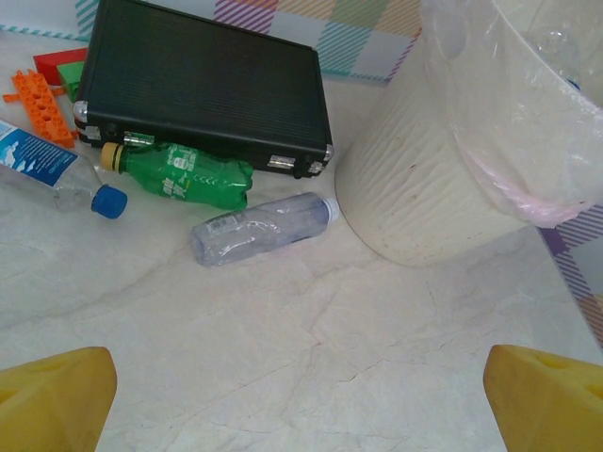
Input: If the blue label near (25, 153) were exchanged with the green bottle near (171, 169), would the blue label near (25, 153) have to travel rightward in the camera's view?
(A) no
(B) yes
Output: (B)
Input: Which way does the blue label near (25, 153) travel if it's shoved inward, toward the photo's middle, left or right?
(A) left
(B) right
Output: (B)
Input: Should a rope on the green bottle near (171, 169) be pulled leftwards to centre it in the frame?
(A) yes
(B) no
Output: (B)
